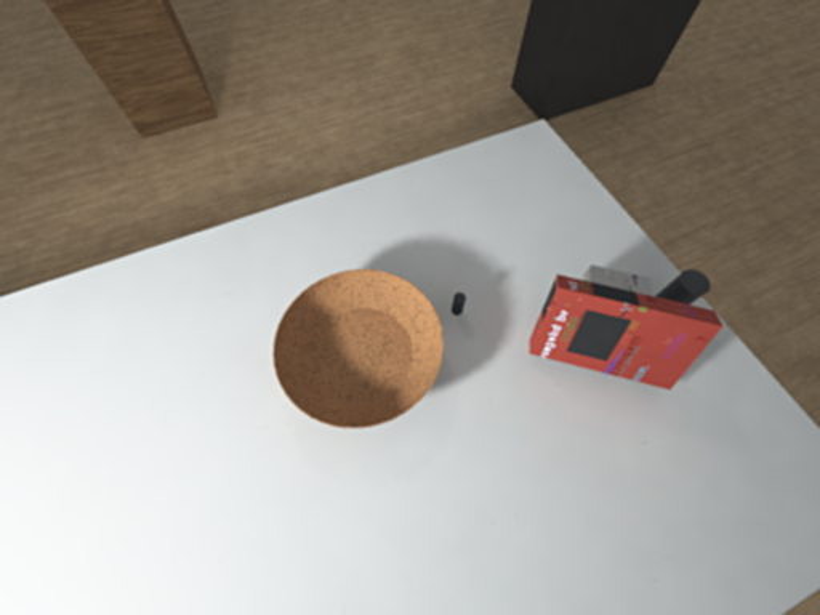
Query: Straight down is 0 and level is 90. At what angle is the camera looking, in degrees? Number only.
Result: 27
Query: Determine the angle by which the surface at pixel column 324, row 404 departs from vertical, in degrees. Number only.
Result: 50
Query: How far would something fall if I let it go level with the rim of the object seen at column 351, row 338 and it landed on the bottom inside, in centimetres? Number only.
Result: 3.5
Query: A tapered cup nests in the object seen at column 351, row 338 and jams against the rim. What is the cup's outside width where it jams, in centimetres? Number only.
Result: 16.8
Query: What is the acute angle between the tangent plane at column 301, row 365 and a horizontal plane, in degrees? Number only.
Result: 38
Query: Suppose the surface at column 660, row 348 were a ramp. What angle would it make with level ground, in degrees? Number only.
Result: 66
